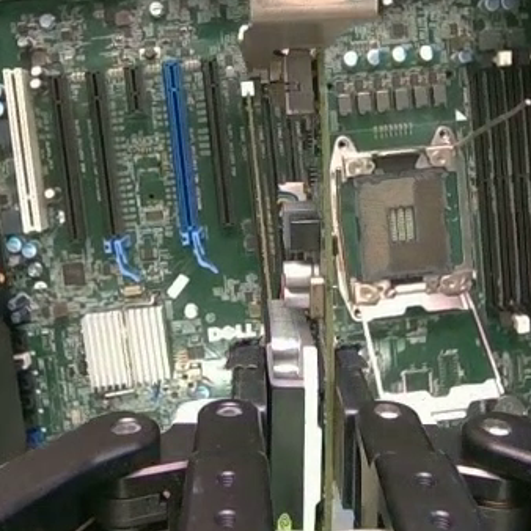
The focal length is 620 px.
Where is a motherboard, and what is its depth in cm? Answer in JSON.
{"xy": [129, 153], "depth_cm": 33.5}
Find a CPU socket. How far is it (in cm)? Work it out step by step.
Pixel: (398, 212)
Opposite edges: (394, 149), (409, 307)
Size in the image = sqrt((409 - 394)^2 + (307 - 149)^2) = 159 px
Real size ≈ 8.6 cm
Distance = focal length * real size / size in the image = 620 * 8.6 / 159 = 33.5 cm
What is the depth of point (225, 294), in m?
0.341
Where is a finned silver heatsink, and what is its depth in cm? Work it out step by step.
Pixel: (123, 338)
Opposite edges: (87, 353), (165, 344)
Size in the image = sqrt((165 - 87)^2 + (353 - 344)^2) = 79 px
Real size ≈ 4.3 cm
Distance = focal length * real size / size in the image = 620 * 4.3 / 79 = 33.7 cm
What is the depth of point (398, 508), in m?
0.079
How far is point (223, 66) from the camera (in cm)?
33.4
